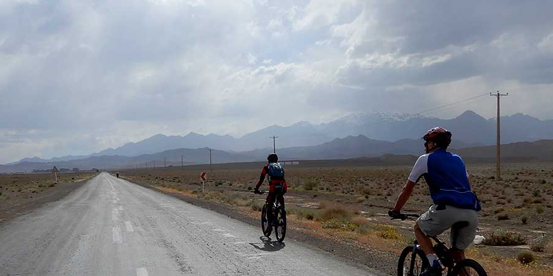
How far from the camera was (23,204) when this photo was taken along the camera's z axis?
94.2ft

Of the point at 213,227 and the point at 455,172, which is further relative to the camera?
the point at 213,227

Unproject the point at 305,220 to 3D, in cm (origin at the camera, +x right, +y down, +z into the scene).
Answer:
(105, 307, 1913)

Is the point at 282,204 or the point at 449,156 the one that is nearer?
the point at 449,156

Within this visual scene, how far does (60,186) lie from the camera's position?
59.2m

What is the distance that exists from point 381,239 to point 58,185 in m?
62.3

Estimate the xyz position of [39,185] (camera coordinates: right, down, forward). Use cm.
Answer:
(-3057, 618, 6422)

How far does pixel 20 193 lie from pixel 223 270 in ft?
146

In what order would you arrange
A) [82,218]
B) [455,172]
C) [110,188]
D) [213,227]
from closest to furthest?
[455,172] → [213,227] → [82,218] → [110,188]

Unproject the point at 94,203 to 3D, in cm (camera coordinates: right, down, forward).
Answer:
(-969, 350, 2669)

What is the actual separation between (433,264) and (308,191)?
39.7m

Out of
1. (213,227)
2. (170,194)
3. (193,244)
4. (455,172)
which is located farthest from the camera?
(170,194)

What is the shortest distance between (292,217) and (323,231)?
4848 millimetres

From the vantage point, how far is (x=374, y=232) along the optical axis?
15.6 m

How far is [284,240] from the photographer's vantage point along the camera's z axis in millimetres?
12373

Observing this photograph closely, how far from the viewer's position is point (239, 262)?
30.6ft

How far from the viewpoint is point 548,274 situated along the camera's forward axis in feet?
32.3

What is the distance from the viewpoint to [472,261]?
210 inches

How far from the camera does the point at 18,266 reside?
899cm

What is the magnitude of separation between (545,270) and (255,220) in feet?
30.9

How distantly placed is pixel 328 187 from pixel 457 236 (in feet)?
149

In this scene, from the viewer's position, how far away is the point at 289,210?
23.4 m

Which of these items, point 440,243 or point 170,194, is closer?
point 440,243
